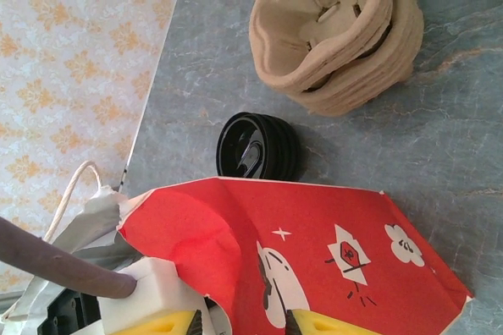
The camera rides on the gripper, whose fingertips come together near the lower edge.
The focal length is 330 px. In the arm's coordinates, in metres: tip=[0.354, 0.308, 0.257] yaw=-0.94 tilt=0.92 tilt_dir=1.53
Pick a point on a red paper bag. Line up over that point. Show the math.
Red paper bag: at (266, 247)
Where the gripper would land: (459, 258)
Offset right in the image ≈ -0.028 m
Offset up in the image ≈ 0.018 m
Image right, in the arm's axes = (cos(yaw), sin(yaw)) = (cos(-0.94), sin(-0.94)) = (0.590, -0.808)
Image up, in the arm's axes = (-sin(yaw), cos(yaw)) = (0.808, 0.590)
Move = offset right × image right + offset up × image up = -0.028 × (0.590, -0.808) + 0.018 × (0.808, 0.590) = (-0.002, 0.033) m
New position = tip + move = (0.354, 0.308) + (-0.002, 0.033) = (0.352, 0.341) m
Distance to move = √((-0.002)² + 0.033²) = 0.033 m
Lined up already (within 0.02 m)? 0.033 ≥ 0.02, so no
